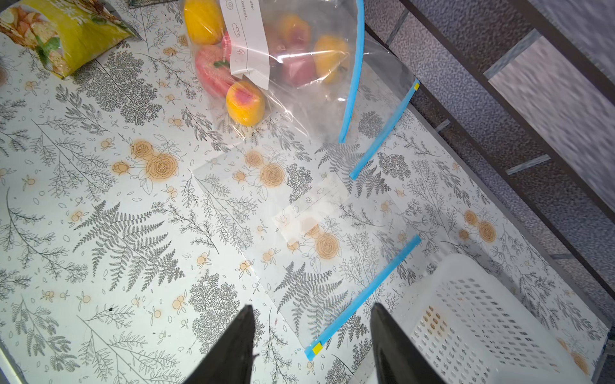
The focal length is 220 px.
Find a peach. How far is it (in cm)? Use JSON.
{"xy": [244, 96], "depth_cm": 33.4}
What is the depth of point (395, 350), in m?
0.070
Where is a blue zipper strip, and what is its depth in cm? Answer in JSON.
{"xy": [312, 349], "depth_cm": 31.1}
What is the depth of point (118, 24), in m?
0.372
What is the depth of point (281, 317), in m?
0.317
